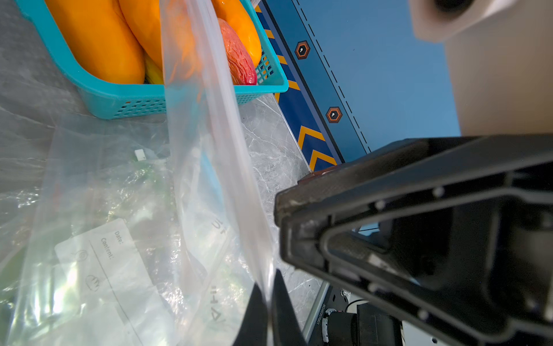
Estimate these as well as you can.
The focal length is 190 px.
**so is the label near column 100, row 260 left of the tool tip or what
True or false?**
True.

**so is the turquoise basket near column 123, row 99 left of the tool tip or what
True or false?**
True.

**How much higher or lower than the tool line is the turquoise basket, as seen by the wrist camera, in centimeters?**
Up by 6.3 cm.

**How much reach is still needed along the approach axis to get level with the turquoise basket, in centimeters?**
11.4 cm.

